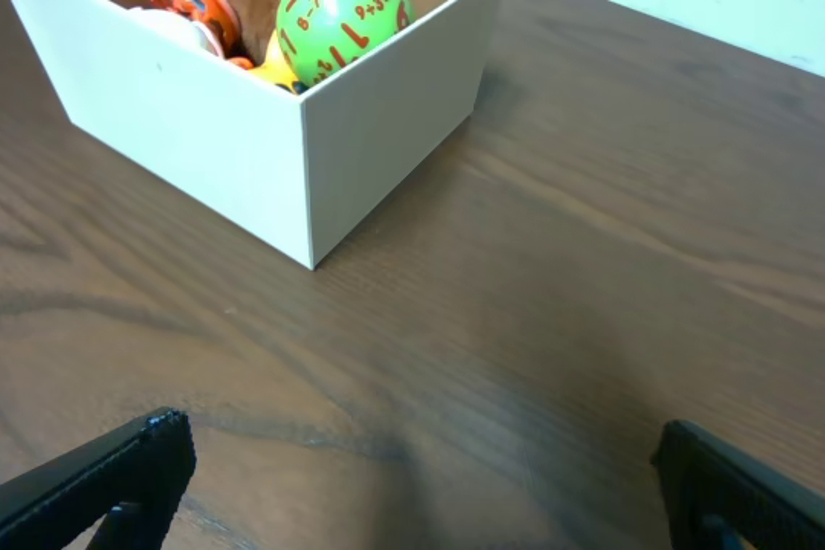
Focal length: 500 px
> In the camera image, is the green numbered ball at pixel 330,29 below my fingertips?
No.
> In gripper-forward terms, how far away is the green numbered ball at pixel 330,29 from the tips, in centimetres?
16.1cm forward.
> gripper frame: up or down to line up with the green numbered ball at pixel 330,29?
Up.
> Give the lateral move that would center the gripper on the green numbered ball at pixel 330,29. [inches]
1.5in to the left.
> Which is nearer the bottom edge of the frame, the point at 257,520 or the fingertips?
The point at 257,520.
